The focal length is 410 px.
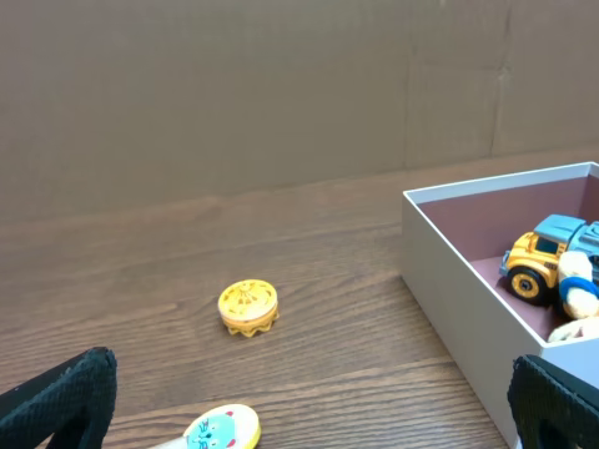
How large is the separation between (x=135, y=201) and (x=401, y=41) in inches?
17.05

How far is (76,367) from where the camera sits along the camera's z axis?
8.2 cm

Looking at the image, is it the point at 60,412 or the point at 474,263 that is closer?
the point at 60,412

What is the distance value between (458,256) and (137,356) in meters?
0.27

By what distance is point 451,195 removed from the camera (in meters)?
0.36

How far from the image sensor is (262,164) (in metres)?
0.59

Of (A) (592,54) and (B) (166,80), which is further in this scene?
(A) (592,54)

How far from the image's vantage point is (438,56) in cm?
55.2

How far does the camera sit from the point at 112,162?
565 millimetres

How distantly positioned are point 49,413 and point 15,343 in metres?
0.37

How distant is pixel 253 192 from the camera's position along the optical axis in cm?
60.6

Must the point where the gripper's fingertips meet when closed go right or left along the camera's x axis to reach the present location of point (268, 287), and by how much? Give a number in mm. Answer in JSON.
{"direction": "left", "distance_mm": 30}

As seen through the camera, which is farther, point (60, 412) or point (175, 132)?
point (175, 132)

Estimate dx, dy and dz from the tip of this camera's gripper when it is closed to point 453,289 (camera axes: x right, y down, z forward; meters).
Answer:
(0.105, 0.012, 0.185)

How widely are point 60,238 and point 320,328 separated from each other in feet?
1.28

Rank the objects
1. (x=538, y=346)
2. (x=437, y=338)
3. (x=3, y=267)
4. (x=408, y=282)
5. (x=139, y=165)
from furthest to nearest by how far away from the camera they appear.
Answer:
(x=139, y=165), (x=3, y=267), (x=408, y=282), (x=437, y=338), (x=538, y=346)

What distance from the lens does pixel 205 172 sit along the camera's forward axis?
58.9 centimetres

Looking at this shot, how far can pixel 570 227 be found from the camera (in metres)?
0.32

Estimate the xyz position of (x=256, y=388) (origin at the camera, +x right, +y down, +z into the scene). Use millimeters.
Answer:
(-31, 121, 298)

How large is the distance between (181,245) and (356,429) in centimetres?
31.1

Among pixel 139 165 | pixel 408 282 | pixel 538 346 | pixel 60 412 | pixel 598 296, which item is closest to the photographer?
pixel 60 412

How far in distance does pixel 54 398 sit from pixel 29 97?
55.9 cm

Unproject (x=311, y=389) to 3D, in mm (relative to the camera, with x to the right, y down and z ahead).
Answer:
(9, 119, 291)

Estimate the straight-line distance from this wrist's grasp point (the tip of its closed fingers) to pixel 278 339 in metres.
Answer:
0.25

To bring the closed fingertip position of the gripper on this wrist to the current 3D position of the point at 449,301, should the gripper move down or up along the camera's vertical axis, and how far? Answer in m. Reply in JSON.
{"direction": "down", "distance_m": 0.022}

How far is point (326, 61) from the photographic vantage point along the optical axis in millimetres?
536

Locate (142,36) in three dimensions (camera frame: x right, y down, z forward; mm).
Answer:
(-189, -227, 496)
